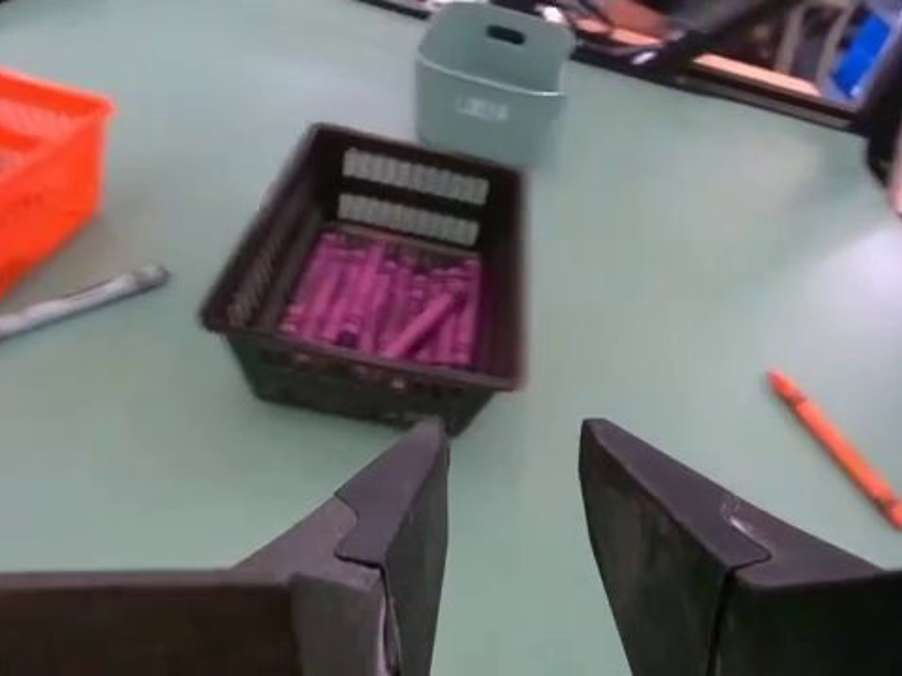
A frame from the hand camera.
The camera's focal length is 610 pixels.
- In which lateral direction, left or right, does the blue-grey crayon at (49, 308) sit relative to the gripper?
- left
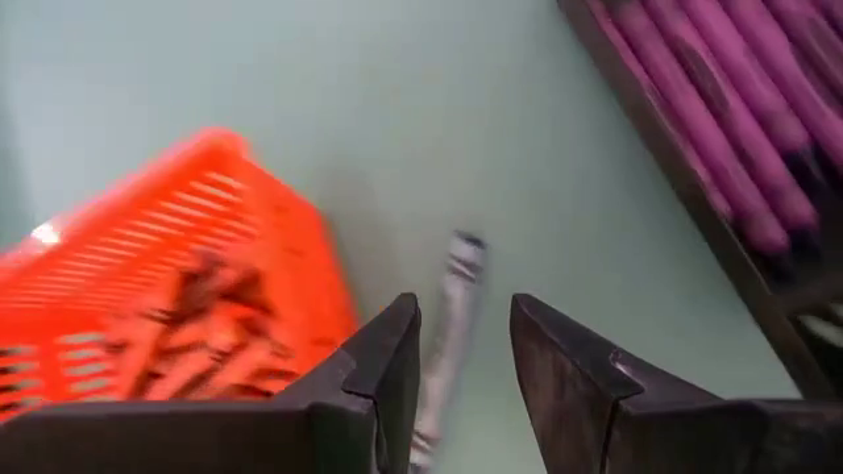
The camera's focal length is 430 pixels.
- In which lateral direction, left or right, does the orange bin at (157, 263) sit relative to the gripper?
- left
